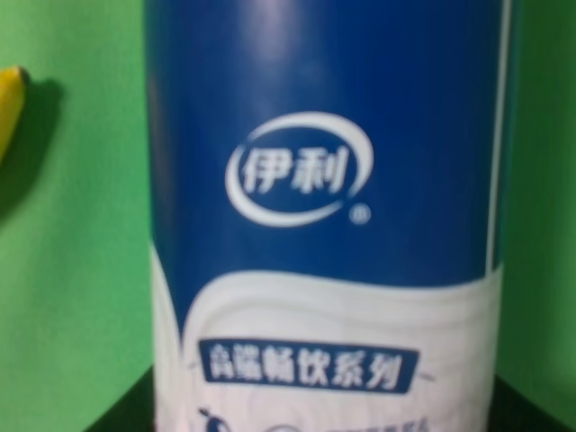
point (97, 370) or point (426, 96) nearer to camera point (426, 96)
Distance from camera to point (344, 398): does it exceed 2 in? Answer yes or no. yes
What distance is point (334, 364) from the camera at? 2.8 in
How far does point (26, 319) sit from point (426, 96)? 4.3 in
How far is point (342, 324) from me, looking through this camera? 2.8 in
